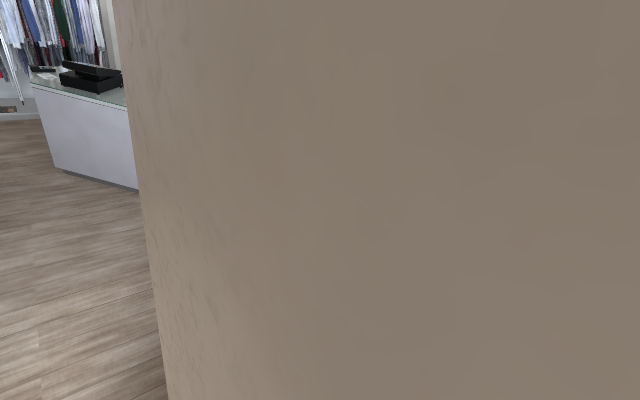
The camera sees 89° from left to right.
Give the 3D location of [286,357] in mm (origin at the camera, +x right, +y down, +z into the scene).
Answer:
(-22, 103, 214)

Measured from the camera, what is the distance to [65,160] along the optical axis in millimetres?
3163

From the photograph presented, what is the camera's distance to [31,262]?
7.762 feet

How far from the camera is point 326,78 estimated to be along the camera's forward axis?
126 millimetres

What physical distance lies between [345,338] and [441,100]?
114mm

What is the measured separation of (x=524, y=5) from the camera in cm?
7.0

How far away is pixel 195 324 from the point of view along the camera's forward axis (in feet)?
1.436

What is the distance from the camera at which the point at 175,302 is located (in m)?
0.536

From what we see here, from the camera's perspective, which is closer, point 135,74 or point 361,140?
point 361,140

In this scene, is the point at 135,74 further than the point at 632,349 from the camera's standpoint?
Yes

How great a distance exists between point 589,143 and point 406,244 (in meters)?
0.058

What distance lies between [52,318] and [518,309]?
8.946ft

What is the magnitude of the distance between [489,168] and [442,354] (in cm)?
6.4

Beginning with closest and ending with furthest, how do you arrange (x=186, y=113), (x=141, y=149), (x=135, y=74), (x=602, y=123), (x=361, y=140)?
1. (x=602, y=123)
2. (x=361, y=140)
3. (x=186, y=113)
4. (x=135, y=74)
5. (x=141, y=149)

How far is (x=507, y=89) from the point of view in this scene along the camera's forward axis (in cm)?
7.6

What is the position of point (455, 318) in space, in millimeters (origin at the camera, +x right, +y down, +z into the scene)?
(42, 37, 101)

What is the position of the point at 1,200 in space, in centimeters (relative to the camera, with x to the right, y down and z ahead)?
(-275.3, 0.4, 282.0)

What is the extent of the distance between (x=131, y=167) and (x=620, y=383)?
11.539 ft

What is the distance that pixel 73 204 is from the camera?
115.88 inches

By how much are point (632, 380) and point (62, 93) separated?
11.988ft

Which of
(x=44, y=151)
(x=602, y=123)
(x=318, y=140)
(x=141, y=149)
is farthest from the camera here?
(x=44, y=151)

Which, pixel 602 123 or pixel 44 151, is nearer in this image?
pixel 602 123

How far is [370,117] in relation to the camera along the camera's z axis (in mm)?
112
